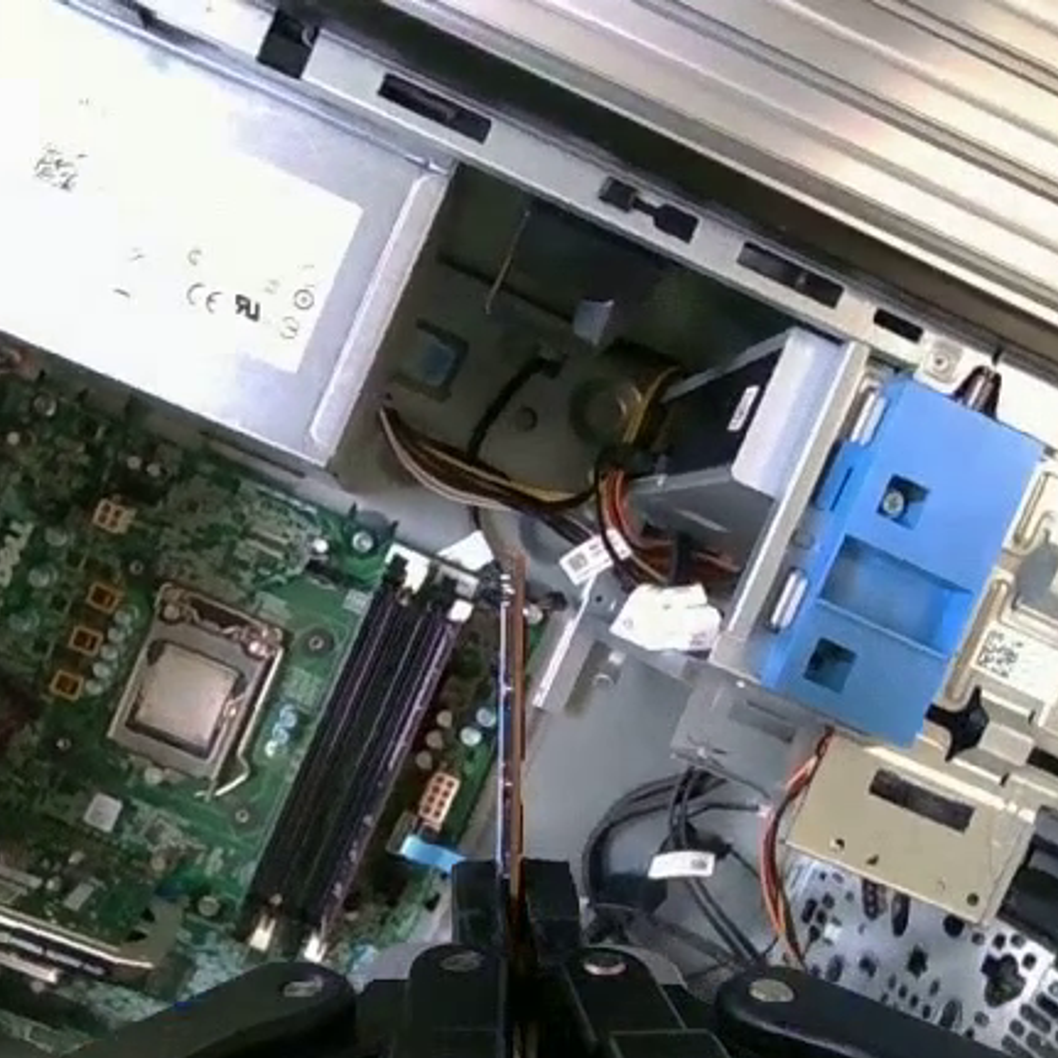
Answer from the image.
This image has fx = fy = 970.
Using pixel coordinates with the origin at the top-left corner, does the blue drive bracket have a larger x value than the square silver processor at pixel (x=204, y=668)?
yes
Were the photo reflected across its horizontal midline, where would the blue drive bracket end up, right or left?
right
